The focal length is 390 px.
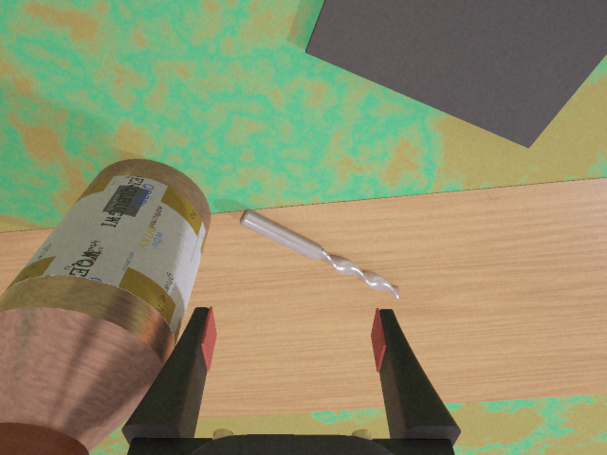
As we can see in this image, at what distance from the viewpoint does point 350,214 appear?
19.9 cm

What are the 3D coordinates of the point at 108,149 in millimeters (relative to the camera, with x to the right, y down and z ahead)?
(-87, -35, 176)

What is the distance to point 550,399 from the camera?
1.027 ft

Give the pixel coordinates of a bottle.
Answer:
(99, 309)

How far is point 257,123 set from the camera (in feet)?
0.555

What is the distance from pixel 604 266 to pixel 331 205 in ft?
0.533

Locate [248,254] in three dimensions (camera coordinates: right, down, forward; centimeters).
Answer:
(-3.0, 1.5, 21.4)

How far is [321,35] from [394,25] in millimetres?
26

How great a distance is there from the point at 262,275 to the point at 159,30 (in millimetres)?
131

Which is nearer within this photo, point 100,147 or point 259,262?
point 100,147

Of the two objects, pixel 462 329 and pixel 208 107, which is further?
pixel 462 329

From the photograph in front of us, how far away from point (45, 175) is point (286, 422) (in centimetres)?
26.2

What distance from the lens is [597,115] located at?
0.168 metres

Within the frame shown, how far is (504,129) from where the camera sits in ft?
0.548

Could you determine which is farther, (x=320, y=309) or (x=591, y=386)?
(x=591, y=386)

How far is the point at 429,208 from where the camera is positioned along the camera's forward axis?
0.197 meters

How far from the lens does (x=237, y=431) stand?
0.341 meters

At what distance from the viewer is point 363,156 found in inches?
7.06
